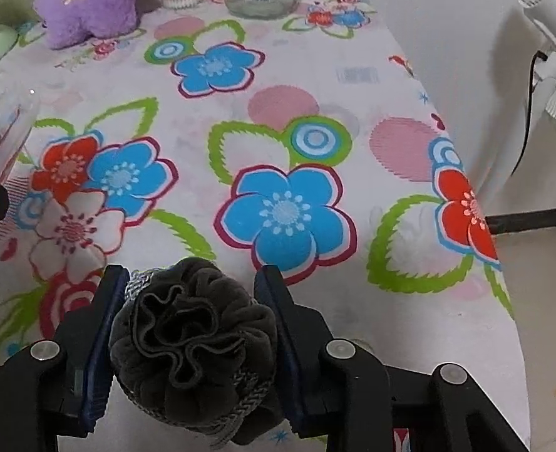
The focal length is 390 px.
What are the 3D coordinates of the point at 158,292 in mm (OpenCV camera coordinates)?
(-28, 16, 89)

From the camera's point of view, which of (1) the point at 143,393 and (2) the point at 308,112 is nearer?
(1) the point at 143,393

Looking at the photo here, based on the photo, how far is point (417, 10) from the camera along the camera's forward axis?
50.6 cm

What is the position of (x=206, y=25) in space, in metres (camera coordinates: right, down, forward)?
(-0.070, -0.216, 0.372)

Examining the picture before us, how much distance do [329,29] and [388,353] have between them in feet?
1.031

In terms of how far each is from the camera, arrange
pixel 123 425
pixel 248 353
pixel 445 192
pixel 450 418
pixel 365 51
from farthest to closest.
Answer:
pixel 365 51 → pixel 445 192 → pixel 123 425 → pixel 248 353 → pixel 450 418

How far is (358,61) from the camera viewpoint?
0.317 meters

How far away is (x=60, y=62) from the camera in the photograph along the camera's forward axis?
0.350 m

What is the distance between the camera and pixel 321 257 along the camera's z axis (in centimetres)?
20.6

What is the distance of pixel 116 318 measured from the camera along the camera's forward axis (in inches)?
3.45

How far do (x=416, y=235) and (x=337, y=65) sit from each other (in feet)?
0.581

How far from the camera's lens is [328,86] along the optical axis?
295 millimetres

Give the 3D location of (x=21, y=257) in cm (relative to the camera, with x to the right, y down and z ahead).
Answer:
(-15.8, 2.4, 20.3)

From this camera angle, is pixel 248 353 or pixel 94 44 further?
pixel 94 44

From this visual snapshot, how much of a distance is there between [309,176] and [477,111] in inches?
23.73

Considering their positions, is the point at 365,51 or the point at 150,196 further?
the point at 365,51

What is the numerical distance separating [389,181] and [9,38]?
524 mm

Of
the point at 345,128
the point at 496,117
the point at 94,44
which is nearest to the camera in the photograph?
the point at 345,128

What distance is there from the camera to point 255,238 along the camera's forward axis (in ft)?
0.700

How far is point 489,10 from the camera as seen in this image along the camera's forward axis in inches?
19.68

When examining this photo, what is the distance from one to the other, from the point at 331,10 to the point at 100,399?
0.431 metres

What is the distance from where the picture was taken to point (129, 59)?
339 millimetres

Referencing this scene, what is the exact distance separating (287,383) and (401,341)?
114 mm
